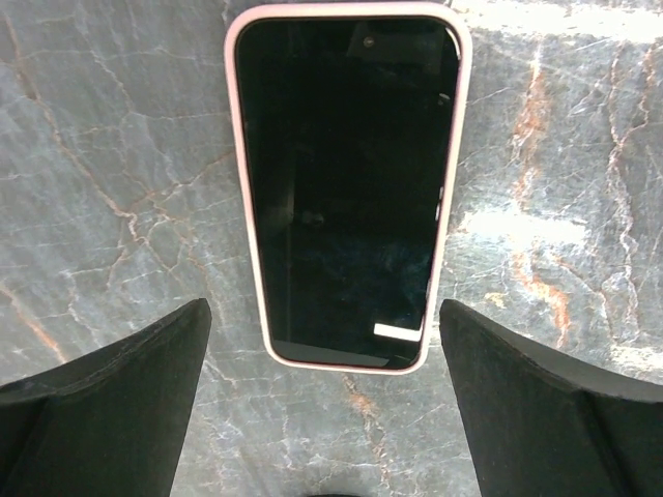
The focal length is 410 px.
<question>What's the z-distance of the spot at pixel (570, 32) from the camera (meters)? A rough figure will do.</question>
<answer>0.12 metres</answer>
<question>What is the distance between the camera and the spot at pixel (238, 452) (meters)? A rough figure will do.</question>
<answer>0.26 metres</answer>
<question>Let me know the depth of the spot at pixel (270, 251). Report lengths in meters. A rough figure will do.</question>
<answer>0.16 metres</answer>
<question>Find the real distance, not the image one, between the spot at pixel (238, 452) and the spot at pixel (56, 140). Report lengths in meters. A rough figure will do.</question>
<answer>0.21 metres</answer>
<question>What depth does the camera see the spot at pixel (25, 86) at (meters)? A rough figure will do.</question>
<answer>0.15 metres</answer>
<question>I want to know how far the spot at pixel (570, 32) is from the spot at pixel (270, 251). Report lengths in meters. A rough figure will do.</question>
<answer>0.13 metres</answer>
<question>How far is it from the spot at pixel (105, 37) over to the spot at pixel (25, 86) (meters)? A rough figure will do.</question>
<answer>0.04 metres</answer>
